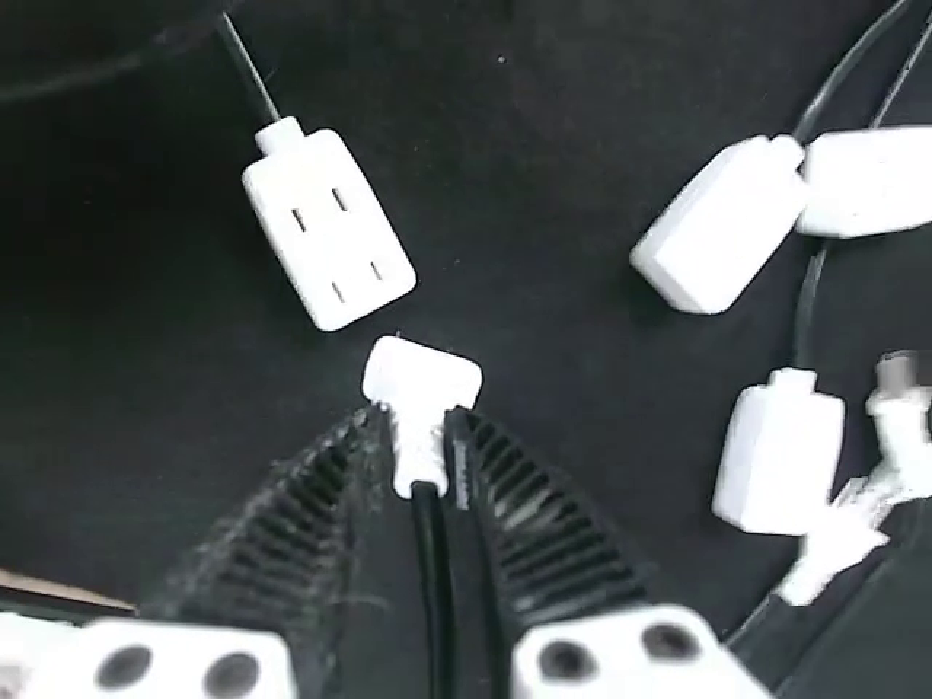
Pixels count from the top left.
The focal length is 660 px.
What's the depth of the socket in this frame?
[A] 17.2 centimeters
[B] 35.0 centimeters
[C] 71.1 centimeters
A
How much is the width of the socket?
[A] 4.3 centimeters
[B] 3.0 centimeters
B
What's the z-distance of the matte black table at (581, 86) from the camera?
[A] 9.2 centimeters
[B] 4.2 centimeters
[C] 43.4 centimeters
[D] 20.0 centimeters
D
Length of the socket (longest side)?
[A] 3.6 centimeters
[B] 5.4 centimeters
B
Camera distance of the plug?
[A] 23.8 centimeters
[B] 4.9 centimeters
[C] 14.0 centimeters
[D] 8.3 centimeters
C
